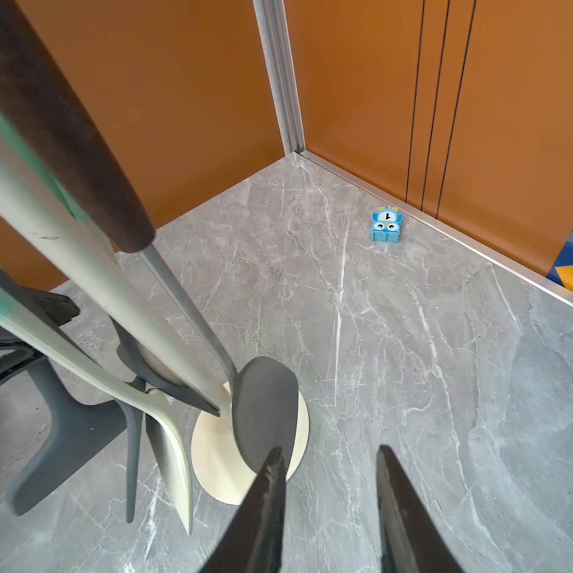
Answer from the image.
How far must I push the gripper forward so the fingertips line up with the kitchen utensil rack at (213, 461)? The kitchen utensil rack at (213, 461) is 176mm ahead.
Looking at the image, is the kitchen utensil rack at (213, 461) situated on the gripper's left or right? Left, I think.
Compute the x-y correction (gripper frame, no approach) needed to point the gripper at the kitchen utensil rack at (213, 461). Move the gripper 136mm left and 246mm down.
